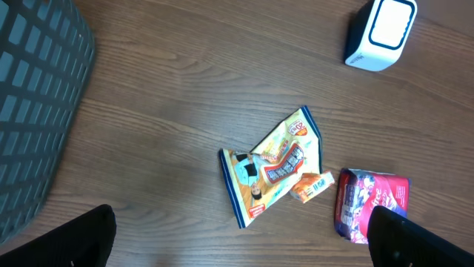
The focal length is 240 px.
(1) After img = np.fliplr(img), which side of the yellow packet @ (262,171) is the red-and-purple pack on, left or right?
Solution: Left
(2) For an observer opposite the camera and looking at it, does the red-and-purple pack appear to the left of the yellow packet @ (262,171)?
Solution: Yes
